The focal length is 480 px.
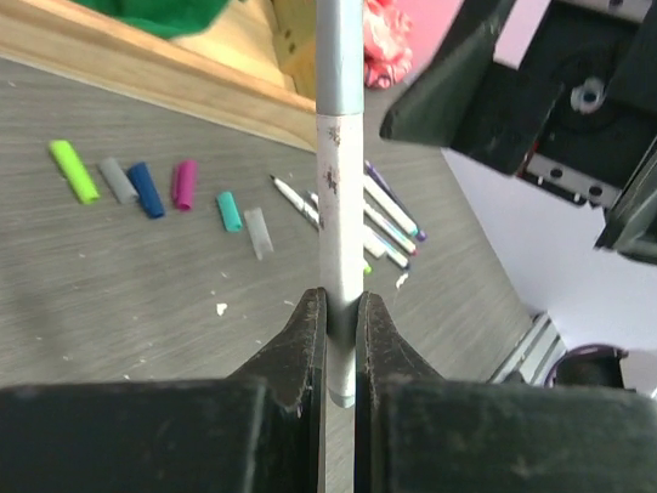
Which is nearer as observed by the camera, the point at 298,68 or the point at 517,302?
the point at 298,68

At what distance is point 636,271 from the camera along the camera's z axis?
2.232ft

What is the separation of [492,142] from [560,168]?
1.38 inches

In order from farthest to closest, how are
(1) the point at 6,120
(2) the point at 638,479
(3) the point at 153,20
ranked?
(3) the point at 153,20
(1) the point at 6,120
(2) the point at 638,479

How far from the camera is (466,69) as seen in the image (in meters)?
0.210

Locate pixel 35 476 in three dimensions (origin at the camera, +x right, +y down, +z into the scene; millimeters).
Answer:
(-19, 15, 32)

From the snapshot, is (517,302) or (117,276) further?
(517,302)

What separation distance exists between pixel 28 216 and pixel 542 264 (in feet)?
2.323

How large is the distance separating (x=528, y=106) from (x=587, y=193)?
1.98 inches

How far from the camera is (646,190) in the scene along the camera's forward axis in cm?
14.8

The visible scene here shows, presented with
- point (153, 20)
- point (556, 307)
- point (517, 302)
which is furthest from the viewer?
point (556, 307)

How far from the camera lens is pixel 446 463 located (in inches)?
1.22

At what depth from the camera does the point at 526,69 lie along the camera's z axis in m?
0.232

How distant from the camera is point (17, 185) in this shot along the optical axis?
0.283 metres

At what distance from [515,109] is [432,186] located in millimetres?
451

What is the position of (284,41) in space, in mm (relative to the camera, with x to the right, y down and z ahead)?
(-47, -222, 518)

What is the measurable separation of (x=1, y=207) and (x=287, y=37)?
34.8cm

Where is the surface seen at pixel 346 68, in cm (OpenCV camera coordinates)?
(0.5, -4.3, 11.5)

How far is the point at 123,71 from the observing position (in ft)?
1.126

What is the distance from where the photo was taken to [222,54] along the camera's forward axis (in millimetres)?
463

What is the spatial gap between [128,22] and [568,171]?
304 millimetres

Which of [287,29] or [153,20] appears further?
[287,29]

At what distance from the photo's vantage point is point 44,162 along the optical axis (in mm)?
300
